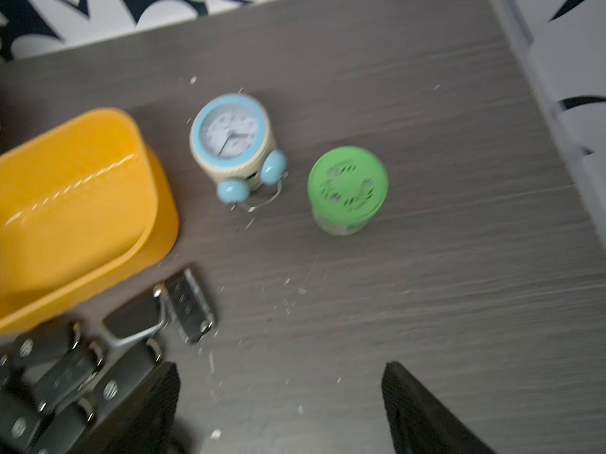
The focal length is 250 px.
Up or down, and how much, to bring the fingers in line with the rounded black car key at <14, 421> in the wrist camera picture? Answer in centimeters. 18.4 cm down
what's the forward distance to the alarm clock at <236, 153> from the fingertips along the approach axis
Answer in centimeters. about 19.5 cm
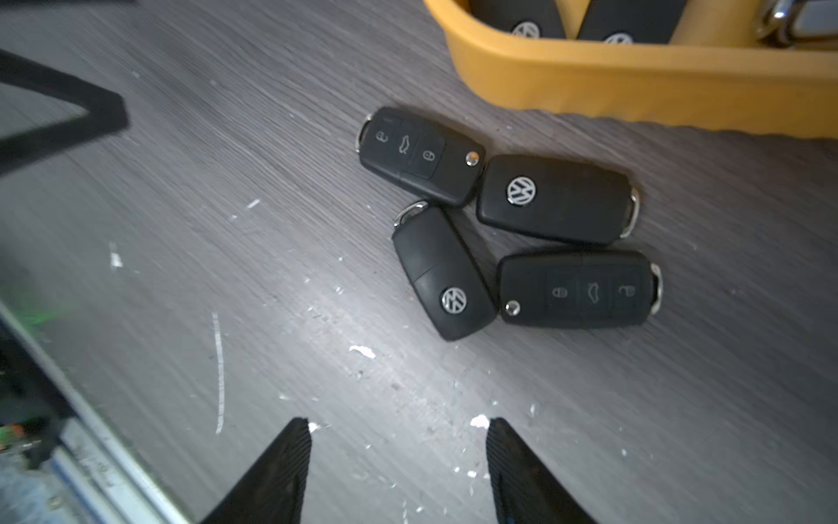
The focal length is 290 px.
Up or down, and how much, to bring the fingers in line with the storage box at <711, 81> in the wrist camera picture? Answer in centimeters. 9.4 cm up
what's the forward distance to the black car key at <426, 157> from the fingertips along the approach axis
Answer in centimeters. about 9.5 cm
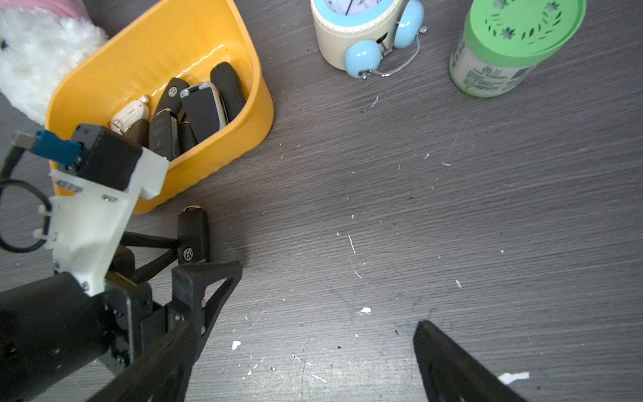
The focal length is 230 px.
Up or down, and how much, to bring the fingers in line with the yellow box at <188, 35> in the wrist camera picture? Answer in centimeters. 13.0 cm up
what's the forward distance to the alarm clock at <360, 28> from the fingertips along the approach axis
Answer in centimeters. about 16.5 cm
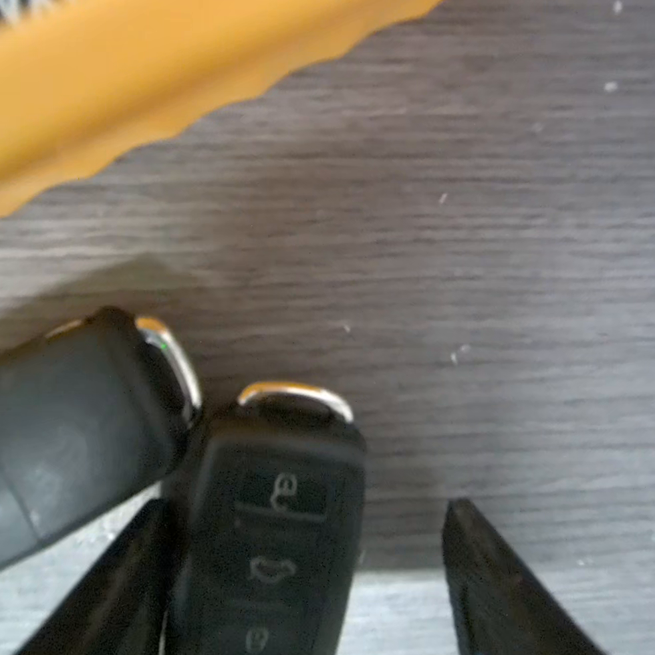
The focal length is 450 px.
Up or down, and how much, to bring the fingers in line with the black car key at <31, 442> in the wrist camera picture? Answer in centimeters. 3.0 cm up
